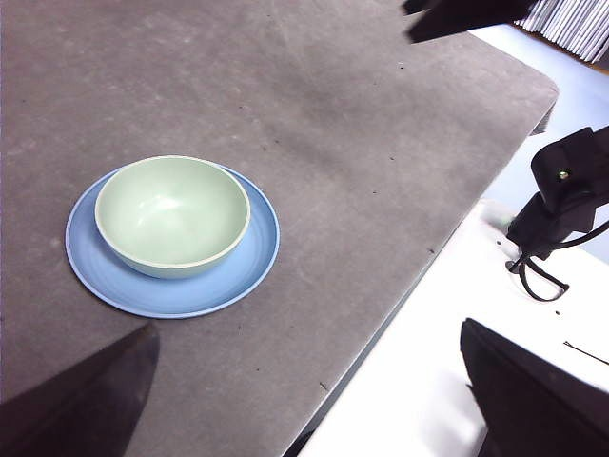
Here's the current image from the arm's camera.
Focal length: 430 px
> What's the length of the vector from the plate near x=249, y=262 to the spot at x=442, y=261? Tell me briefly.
approx 228 millimeters
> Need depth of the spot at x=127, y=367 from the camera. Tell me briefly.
I'd say 104 millimeters.
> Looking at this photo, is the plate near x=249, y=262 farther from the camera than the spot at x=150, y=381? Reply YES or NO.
YES
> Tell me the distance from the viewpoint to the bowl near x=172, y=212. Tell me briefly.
Close to 462 millimeters.
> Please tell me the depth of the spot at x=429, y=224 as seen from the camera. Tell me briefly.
I'd say 547 millimeters.
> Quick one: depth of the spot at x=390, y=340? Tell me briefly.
I'd estimate 434 millimeters.
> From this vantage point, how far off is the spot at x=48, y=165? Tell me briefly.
It's about 476 millimeters away.
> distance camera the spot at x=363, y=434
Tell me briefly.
372 millimeters, roughly.
